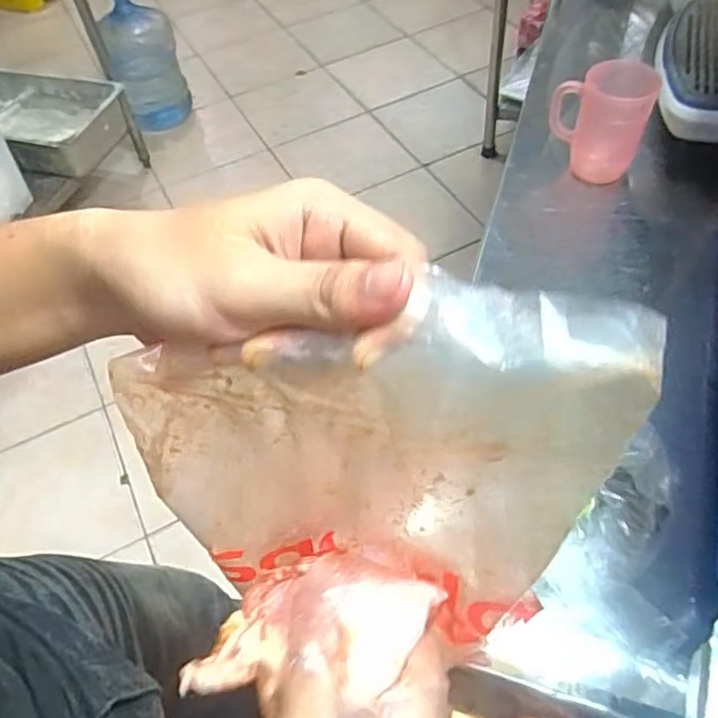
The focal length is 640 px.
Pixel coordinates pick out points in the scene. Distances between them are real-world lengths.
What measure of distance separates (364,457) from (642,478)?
325 mm

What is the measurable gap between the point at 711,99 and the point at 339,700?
2.330 ft

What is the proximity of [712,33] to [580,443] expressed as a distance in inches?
30.22

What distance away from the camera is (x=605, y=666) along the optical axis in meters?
0.428

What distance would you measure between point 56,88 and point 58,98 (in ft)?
0.118

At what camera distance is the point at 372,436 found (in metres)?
0.232

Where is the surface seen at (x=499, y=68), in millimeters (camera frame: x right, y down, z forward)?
(461, -949, 2099)

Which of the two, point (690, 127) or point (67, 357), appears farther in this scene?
point (67, 357)

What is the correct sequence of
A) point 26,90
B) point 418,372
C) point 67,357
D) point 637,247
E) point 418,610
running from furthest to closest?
1. point 26,90
2. point 67,357
3. point 637,247
4. point 418,610
5. point 418,372

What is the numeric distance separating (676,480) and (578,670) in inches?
7.60

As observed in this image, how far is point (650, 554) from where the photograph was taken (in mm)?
494

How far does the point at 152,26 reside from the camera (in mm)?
2169

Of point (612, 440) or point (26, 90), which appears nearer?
point (612, 440)

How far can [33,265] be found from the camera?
24.6cm

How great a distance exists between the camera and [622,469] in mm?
486

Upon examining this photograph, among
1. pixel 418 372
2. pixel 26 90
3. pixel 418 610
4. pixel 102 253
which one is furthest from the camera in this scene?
pixel 26 90

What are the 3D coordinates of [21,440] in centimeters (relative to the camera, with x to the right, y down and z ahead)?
(-84.1, 20.3, 160.0)

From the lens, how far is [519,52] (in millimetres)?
2117

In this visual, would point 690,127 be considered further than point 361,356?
Yes

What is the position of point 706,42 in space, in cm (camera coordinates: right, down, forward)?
(40.7, -37.1, 75.0)

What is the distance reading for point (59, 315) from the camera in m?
0.257

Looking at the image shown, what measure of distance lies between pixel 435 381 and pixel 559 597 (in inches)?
12.94

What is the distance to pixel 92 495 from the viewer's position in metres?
1.487
